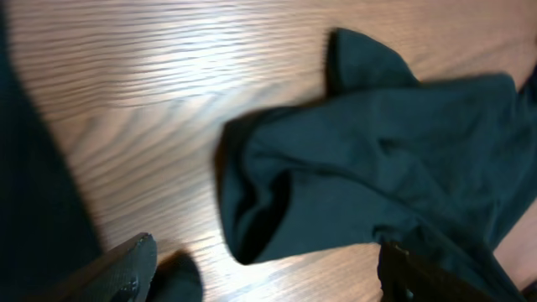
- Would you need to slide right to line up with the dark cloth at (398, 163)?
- Yes.
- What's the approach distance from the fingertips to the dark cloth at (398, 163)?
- 0.201 m.
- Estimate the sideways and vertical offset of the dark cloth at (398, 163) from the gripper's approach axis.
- Right by 0.146 m / down by 0.076 m.
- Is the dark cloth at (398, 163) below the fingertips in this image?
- No.
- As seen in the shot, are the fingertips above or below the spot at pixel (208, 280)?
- Above.
